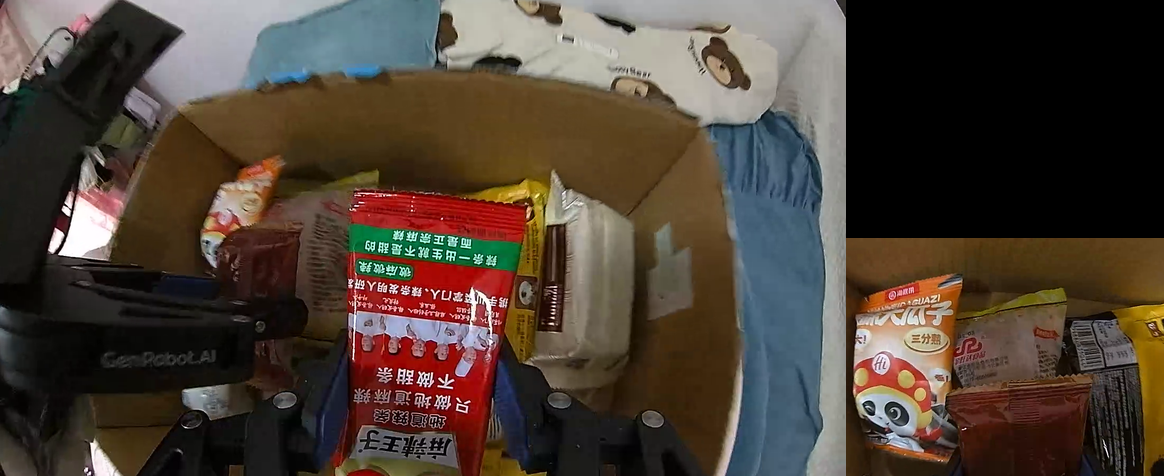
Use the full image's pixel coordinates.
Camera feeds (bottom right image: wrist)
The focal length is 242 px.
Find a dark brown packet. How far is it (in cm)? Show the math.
Location: (1020, 446)
Opposite edges: (961, 463), (1082, 446)
Span in the image = sqrt((1082 - 961)^2 + (463 - 446)^2) = 122 px
Actual span: about 5.5 cm
Distance = focal length * actual span / span in the image = 242 * 5.5 / 122 = 10.9 cm
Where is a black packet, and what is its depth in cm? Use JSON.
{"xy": [1110, 389], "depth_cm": 15.7}
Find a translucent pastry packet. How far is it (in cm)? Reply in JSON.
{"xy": [1008, 342], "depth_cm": 13.4}
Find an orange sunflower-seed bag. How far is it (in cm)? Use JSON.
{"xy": [903, 364], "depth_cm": 12.4}
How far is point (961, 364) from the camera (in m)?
0.130
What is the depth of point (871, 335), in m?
0.119
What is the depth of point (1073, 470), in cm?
10.8
